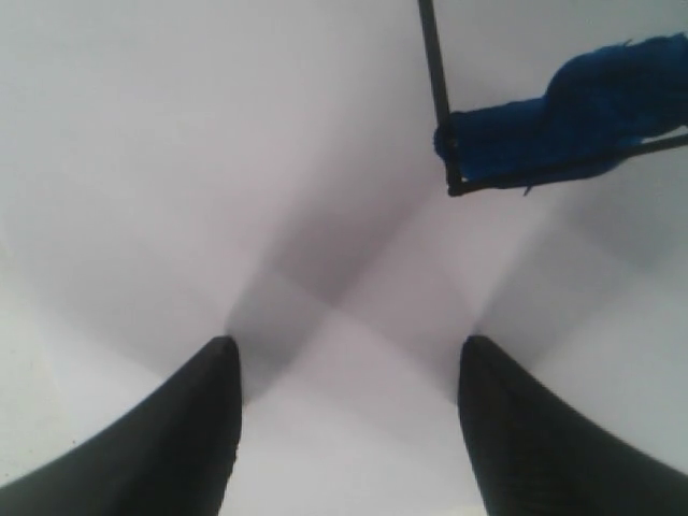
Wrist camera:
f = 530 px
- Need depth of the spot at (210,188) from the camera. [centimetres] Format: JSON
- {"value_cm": 11.3}
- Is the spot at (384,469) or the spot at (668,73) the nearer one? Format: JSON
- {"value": "spot at (668,73)"}
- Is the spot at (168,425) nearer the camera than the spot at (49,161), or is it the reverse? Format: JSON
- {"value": "spot at (168,425)"}
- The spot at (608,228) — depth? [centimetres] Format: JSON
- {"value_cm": 11.3}
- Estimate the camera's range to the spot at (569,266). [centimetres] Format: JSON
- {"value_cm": 11.5}
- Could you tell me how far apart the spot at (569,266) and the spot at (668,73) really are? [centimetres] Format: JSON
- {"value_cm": 4.2}
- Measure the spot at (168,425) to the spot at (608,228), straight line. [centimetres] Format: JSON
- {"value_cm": 9.4}
